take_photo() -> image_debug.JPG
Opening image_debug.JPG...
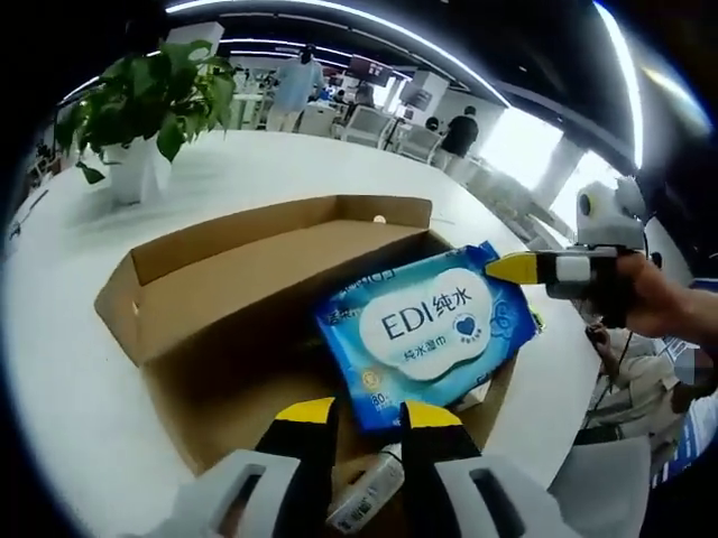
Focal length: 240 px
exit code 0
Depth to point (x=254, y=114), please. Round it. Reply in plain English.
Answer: 79 inches, roughly.
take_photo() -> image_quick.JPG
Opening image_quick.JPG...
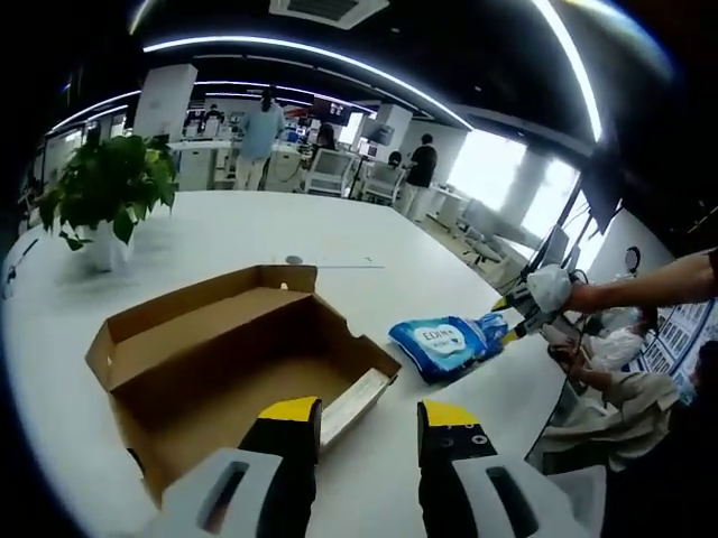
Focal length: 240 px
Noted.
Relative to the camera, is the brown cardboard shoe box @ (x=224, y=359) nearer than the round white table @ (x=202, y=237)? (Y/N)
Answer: Y
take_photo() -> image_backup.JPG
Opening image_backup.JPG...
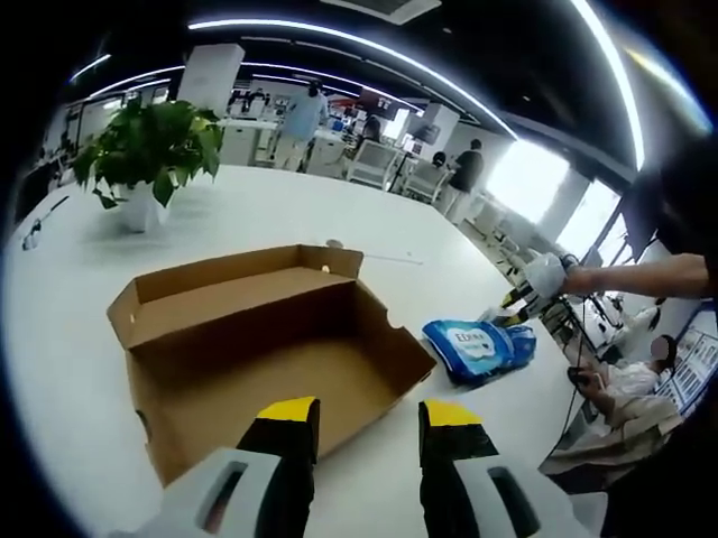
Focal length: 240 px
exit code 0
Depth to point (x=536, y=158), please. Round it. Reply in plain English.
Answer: About 124 inches.
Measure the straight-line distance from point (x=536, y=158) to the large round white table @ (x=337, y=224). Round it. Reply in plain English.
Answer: That's roughly 188 inches.
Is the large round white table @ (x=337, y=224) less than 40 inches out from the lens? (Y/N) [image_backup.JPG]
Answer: Y
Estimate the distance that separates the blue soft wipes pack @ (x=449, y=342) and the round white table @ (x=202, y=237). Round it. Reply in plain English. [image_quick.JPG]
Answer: About 25 inches, straight-line.
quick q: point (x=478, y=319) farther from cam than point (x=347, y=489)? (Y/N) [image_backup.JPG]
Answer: Y
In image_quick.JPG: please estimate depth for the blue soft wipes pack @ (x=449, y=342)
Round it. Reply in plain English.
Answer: It's about 16 inches away.
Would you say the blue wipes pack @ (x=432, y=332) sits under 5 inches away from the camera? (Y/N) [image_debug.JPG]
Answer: N
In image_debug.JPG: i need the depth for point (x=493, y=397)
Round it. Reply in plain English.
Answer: The depth is 6 inches.
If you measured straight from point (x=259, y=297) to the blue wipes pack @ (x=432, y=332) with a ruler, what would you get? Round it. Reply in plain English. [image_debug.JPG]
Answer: About 5 inches apart.
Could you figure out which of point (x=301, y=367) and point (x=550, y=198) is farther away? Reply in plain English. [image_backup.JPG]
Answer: That's point (x=550, y=198).
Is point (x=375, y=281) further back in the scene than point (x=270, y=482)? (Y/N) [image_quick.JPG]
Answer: Y
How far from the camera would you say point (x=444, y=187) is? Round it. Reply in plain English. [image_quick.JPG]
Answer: Roughly 170 inches from the viewpoint.
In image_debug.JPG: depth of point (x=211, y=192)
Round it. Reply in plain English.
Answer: Roughly 13 inches from the viewpoint.
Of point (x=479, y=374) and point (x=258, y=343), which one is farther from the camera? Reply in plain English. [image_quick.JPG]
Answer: That would be point (x=479, y=374).
